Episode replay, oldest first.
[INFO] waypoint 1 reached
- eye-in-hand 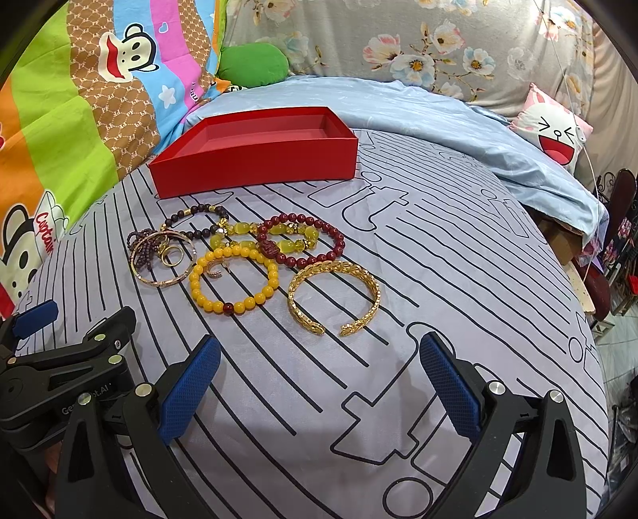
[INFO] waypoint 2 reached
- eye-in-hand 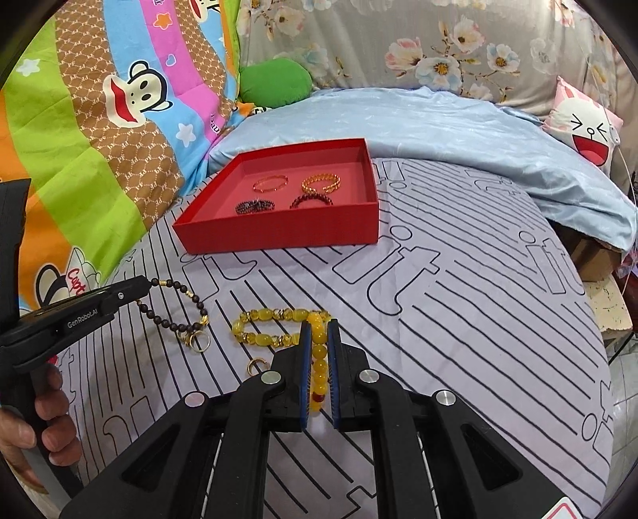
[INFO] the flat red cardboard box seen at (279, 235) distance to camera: 258 millimetres
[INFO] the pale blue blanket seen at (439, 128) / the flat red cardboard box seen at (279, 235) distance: 483 millimetres
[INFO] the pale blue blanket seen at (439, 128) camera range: 463 millimetres
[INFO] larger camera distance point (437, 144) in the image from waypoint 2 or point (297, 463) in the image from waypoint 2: Point (437, 144) in the image from waypoint 2
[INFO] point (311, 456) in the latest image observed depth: 128 millimetres
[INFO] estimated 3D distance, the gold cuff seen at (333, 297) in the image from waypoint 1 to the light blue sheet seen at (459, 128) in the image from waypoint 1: 579 millimetres
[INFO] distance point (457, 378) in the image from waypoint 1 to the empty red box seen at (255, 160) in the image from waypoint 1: 257 millimetres
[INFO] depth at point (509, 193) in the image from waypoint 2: 311 millimetres
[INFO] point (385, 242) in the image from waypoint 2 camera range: 257 millimetres
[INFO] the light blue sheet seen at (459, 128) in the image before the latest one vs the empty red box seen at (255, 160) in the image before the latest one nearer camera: The empty red box
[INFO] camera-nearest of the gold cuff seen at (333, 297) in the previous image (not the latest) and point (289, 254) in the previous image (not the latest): The gold cuff seen at (333, 297) in the previous image (not the latest)
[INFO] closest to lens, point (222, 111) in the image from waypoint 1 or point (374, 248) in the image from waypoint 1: Point (374, 248) in the image from waypoint 1
